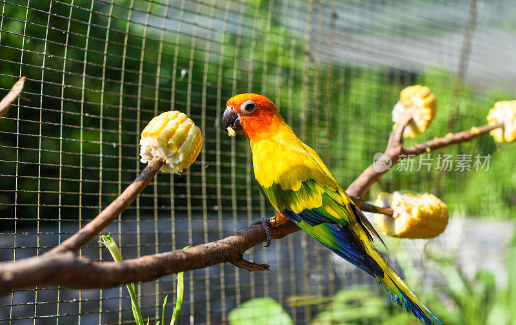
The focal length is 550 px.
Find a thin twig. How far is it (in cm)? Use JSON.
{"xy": [111, 210], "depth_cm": 48.3}
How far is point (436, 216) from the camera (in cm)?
70.0
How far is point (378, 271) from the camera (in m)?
0.581
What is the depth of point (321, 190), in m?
0.632
